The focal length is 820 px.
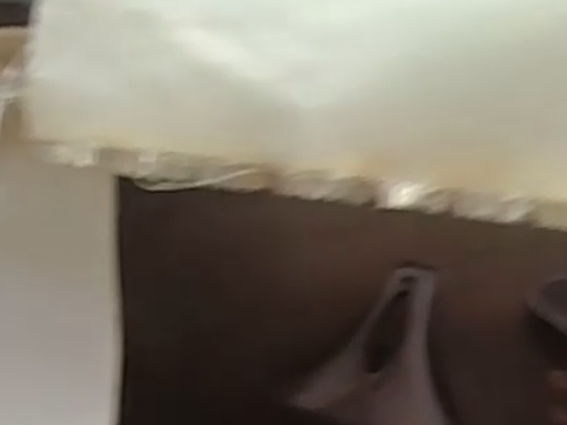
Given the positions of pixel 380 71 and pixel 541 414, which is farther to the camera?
pixel 541 414

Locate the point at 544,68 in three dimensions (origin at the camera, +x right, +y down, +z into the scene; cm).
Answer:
(6.9, -4.0, 23.2)

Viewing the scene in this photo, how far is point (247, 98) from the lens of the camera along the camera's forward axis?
237 mm

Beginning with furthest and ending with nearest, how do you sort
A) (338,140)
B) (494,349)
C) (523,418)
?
(494,349) → (523,418) → (338,140)

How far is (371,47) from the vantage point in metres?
0.236

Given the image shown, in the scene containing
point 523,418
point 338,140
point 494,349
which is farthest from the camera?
point 494,349

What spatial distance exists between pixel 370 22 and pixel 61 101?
9.7cm

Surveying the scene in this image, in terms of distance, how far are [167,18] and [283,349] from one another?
15.45 inches

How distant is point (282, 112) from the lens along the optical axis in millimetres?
235

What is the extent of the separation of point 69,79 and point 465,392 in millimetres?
403

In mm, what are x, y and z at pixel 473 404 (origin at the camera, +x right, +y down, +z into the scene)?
(120, 123, 562)

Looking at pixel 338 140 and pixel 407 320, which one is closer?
pixel 338 140

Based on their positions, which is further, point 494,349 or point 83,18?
point 494,349

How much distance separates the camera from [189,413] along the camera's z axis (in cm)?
53.4

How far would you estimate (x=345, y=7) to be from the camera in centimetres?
24.0

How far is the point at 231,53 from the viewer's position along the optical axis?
237 mm

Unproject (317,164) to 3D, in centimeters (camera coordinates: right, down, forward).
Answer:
(0.9, -1.4, 23.5)

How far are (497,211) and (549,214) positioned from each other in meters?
0.013

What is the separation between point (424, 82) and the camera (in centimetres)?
23.4

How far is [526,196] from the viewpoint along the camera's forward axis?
23.4 cm

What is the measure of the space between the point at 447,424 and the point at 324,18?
369 millimetres

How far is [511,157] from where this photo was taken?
0.767 ft
